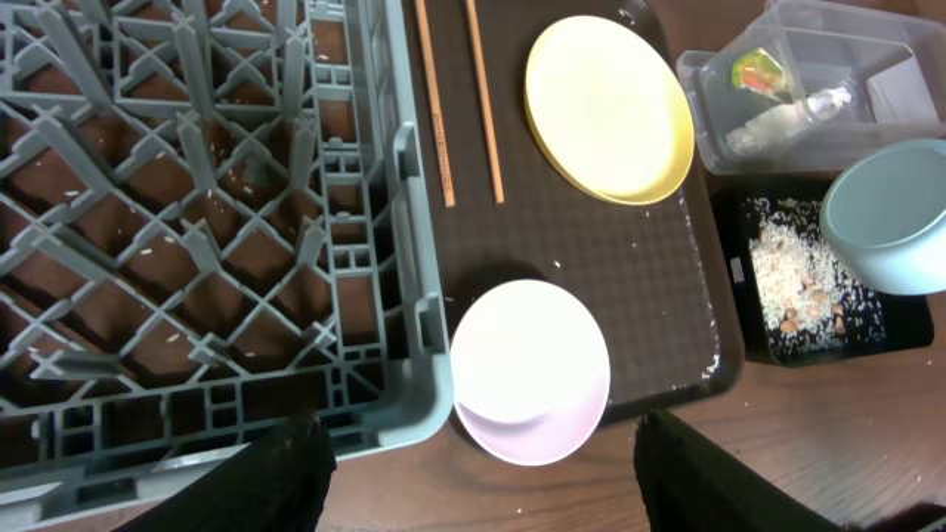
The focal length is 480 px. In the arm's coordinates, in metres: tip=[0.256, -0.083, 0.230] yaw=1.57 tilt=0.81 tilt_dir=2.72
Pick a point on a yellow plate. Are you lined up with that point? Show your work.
Yellow plate: at (606, 101)
Spot straight below the gripper: (327, 407)
Offset right in the picture ≈ 0.223 m
Offset up in the picture ≈ 0.275 m
Picture right, in the arm's axes = (cos(yaw), sin(yaw)) = (cos(1.57), sin(1.57)) = (0.001, 1.000)
Picture up, in the arm's axes = (-sin(yaw), cos(yaw)) = (-1.000, 0.001)
Move = offset right × picture right + offset up × picture up = 0.223 × (0.001, 1.000) + 0.275 × (-1.000, 0.001) = (-0.275, 0.223) m
Goal = tip + move = (0.256, -0.083) + (-0.275, 0.223) = (-0.019, 0.140) m
Length of the move = √((-0.275)² + 0.223²) = 0.354 m
Lined up (within 0.02 m)? 0.354 ≥ 0.02, so no
